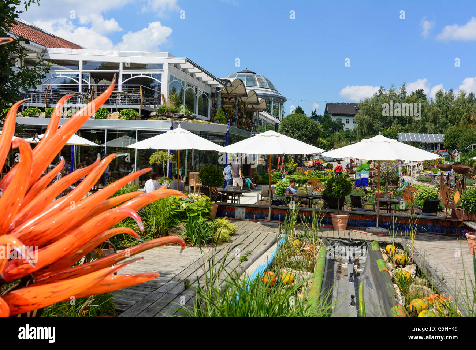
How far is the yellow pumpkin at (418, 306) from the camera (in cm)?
490.2
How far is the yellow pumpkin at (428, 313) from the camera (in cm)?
412.5
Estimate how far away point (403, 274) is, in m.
6.16
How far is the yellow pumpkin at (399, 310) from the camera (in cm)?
408.2
